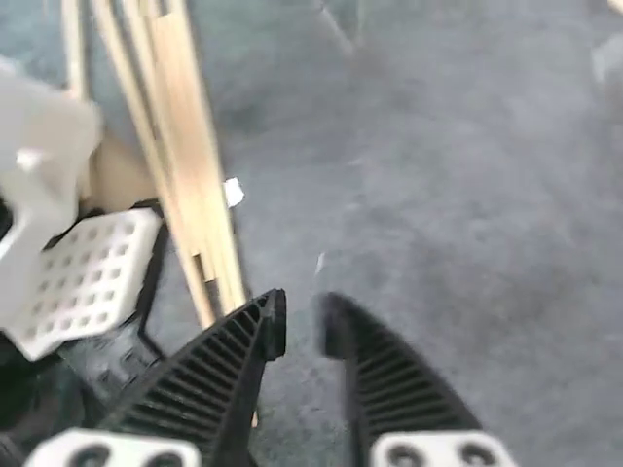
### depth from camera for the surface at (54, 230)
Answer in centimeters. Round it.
About 19 centimeters.

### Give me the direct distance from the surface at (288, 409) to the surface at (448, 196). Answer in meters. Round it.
About 0.12 meters.

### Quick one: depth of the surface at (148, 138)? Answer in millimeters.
About 204 millimeters.

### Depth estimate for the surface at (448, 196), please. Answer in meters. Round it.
About 0.19 meters.

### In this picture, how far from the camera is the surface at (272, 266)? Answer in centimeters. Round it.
About 20 centimeters.

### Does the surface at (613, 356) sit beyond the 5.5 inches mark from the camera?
Yep.

